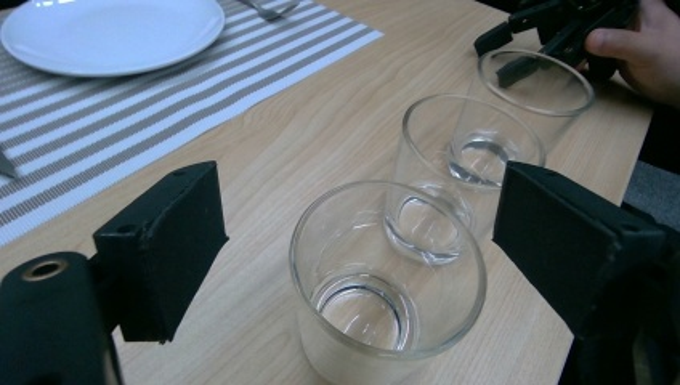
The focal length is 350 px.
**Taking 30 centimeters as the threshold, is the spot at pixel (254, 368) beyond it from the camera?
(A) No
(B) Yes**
(A) No

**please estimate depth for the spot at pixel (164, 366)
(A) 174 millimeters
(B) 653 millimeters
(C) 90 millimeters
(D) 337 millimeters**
(A) 174 millimeters

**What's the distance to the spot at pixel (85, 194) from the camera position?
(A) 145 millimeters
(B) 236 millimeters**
(B) 236 millimeters

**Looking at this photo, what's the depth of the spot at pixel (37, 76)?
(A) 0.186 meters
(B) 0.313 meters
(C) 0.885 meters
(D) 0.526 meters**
(B) 0.313 meters

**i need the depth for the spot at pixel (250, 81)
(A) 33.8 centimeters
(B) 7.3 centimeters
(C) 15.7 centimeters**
(A) 33.8 centimeters

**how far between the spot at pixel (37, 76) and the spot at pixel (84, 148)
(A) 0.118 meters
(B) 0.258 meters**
(A) 0.118 meters

